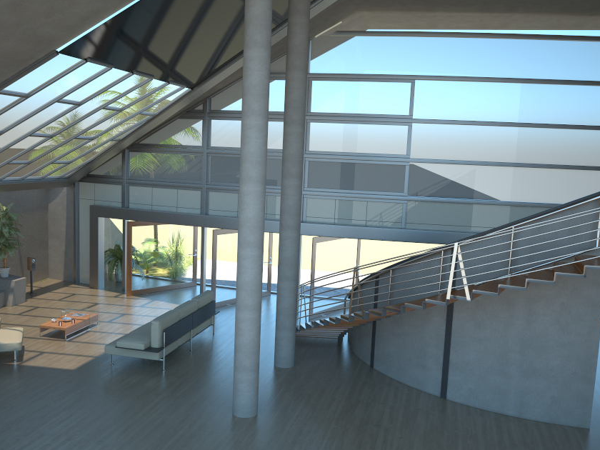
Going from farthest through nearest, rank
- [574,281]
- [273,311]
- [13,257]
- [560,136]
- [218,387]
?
[13,257], [273,311], [560,136], [218,387], [574,281]

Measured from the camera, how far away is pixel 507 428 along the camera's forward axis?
30.6 ft

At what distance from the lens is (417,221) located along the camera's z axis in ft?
48.6

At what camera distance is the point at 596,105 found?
46.7ft

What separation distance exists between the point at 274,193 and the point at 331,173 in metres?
1.48

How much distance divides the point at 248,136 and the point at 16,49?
3428mm

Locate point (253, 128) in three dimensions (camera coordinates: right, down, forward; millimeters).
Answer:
(-640, -1342, 8821)

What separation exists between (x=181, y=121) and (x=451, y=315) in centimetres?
892

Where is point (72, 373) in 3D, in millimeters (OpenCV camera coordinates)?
(-3906, 2545, 10786)

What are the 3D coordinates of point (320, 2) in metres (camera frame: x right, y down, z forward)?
(0.39, -4.30, 12.35)

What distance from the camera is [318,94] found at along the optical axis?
14927 mm

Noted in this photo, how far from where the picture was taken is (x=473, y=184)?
47.9 ft

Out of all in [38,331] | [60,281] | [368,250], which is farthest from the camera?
[368,250]

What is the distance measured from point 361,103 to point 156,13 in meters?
6.24

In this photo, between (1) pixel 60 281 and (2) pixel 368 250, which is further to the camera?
(2) pixel 368 250

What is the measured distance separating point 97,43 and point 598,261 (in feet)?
25.8

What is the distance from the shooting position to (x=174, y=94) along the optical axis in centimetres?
1405

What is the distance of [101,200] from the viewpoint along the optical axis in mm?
17218

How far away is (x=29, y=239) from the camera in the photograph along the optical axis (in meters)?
17.3

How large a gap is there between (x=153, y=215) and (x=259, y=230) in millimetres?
7876

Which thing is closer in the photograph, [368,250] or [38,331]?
[38,331]

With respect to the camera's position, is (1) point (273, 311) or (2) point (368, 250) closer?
(1) point (273, 311)

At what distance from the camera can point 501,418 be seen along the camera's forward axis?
9.72 meters
